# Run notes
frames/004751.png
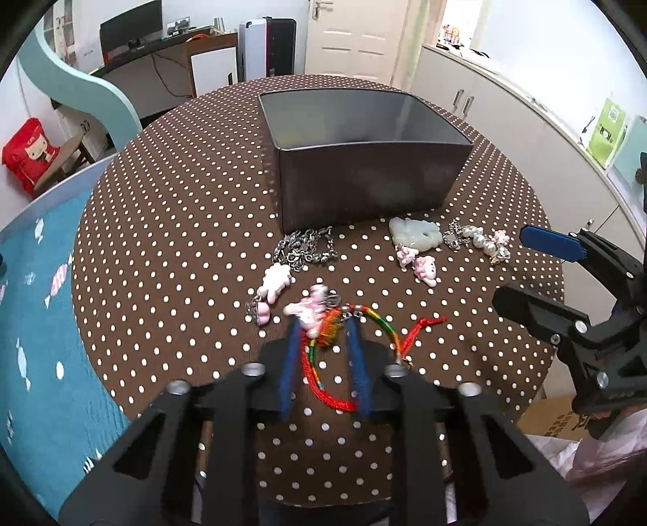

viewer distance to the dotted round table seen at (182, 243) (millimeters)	158
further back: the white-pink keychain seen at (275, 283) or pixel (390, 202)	pixel (390, 202)
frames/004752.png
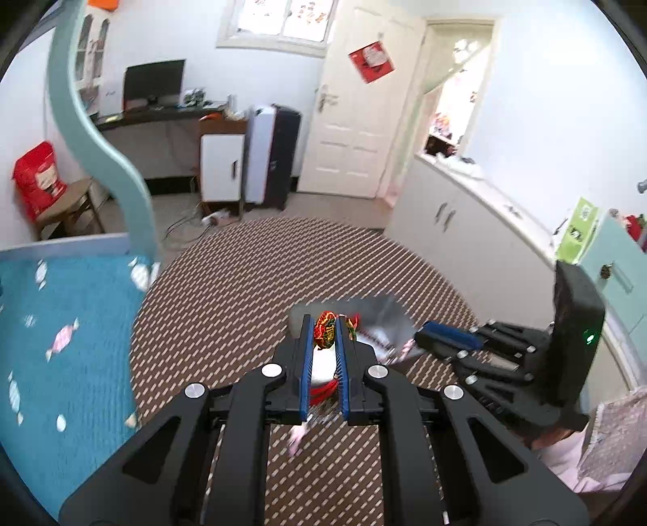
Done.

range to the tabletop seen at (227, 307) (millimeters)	330
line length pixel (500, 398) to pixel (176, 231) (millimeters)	1861
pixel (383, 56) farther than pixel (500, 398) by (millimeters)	1439
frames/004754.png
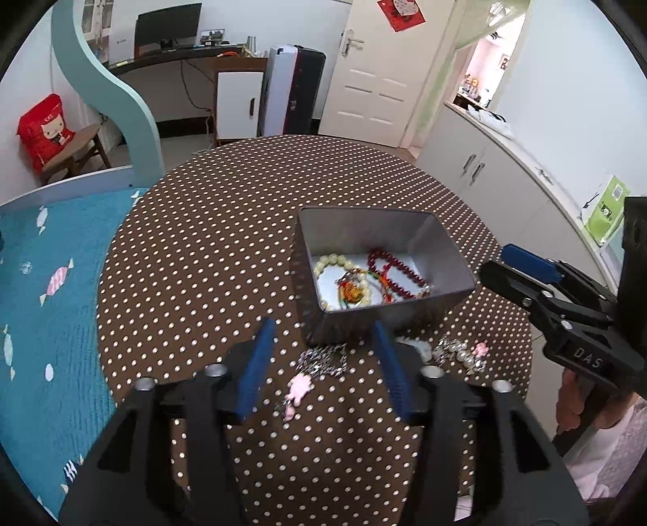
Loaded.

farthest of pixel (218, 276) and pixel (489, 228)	pixel (489, 228)
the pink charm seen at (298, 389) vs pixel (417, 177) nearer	pink charm seen at (298, 389)
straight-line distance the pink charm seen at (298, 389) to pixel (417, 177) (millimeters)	413
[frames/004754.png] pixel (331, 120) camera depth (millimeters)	1942
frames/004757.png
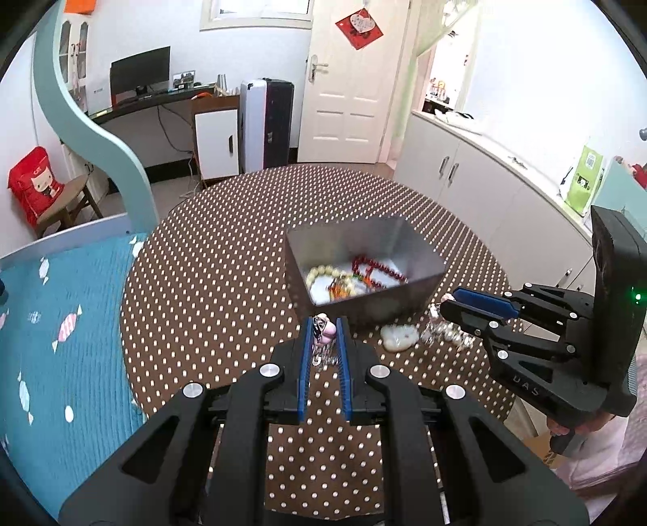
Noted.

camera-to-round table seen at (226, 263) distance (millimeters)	291
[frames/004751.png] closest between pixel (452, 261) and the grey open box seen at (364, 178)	grey open box seen at (364, 178)
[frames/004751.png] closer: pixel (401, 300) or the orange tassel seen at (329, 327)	orange tassel seen at (329, 327)
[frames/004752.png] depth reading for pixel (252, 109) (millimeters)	1512
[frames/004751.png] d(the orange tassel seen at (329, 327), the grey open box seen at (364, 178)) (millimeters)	89
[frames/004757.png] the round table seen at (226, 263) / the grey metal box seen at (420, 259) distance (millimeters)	232
